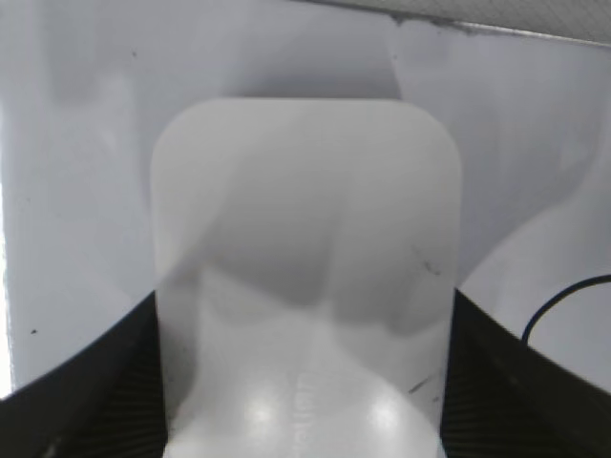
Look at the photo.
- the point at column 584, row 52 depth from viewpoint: 0.108 m
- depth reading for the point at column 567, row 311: 0.130 m
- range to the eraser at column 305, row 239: 0.092 m
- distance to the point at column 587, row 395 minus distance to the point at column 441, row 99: -0.041 m
